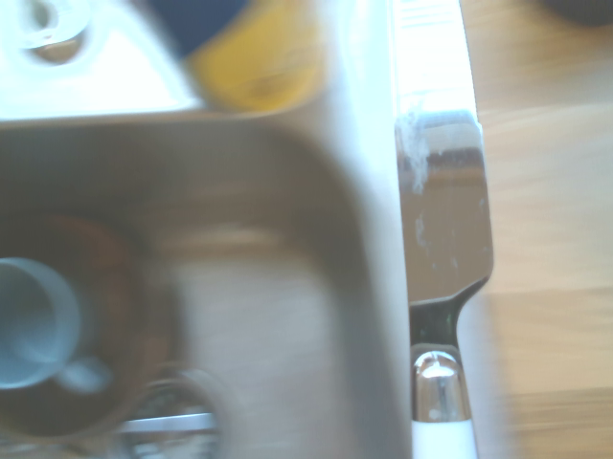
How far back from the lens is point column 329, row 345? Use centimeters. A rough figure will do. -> Close to 49 cm.
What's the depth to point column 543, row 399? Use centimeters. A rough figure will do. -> It's roughly 48 cm from the lens.
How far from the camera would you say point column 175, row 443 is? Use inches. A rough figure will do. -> It's about 19 in away.
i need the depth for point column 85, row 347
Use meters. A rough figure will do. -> 0.48 m, roughly.
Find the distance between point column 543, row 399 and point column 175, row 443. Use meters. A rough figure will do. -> Best guess: 0.30 m.
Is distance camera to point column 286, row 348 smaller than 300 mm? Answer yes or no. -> No.
